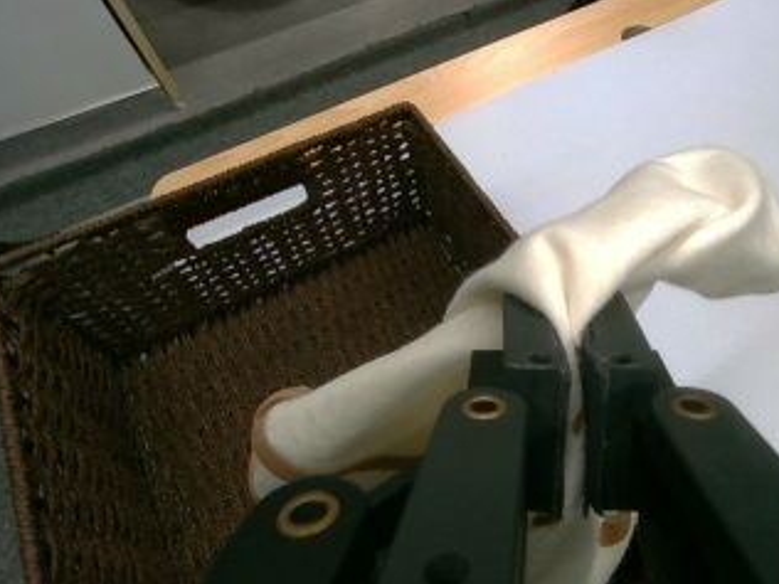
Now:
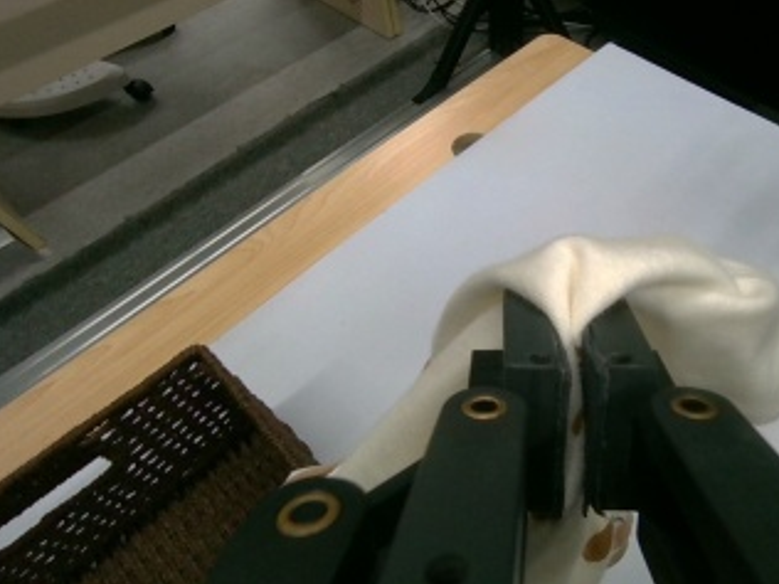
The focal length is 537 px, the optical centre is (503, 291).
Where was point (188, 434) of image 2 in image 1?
[365, 201]
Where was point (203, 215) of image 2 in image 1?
[324, 101]
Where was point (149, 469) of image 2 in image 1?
[326, 222]
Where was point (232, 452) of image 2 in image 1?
[392, 238]
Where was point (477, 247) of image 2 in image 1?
[640, 121]
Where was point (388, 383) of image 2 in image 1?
[540, 216]
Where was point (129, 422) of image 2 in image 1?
[333, 159]
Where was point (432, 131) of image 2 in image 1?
[603, 17]
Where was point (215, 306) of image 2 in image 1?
hidden
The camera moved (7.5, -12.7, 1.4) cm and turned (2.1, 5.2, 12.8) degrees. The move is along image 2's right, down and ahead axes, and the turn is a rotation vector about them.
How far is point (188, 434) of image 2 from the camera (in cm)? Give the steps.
Same point in image 1: (365, 201)
Lens distortion: small
Corrected for the turn = (365, 201) rotated by (-2.1, -5.2, -12.8) degrees = (298, 258)
Parallax in y = 258 − 434 = -176 px
Pixels from centre = 258 − 291 = -33 px
Depth = (focal length × move down − pixels from centre × move ahead) ÷ parallax = (537 × (-12.7) − (-33) × 1.4) ÷ (-176) = (-6819.9 − (-46.2)) ÷ (-176) = -6773.7 ÷ (-176) = 38.5 cm
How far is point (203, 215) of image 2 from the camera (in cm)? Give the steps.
Same point in image 1: (324, 101)
Lens distortion: small
Corrected for the turn = (324, 101) rotated by (-2.1, -5.2, -12.8) degrees = (234, 167)
Parallax in y = 167 − 215 = -48 px
Pixels from centre = 167 − 291 = -124 px
Depth = (focal length × move down − pixels from centre × move ahead) ÷ parallax = (537 × (-12.7) − (-124) × 1.4) ÷ (-48) = (-6819.9 − (-173.6)) ÷ (-48) = -6646.3 ÷ (-48) = 138.5 cm
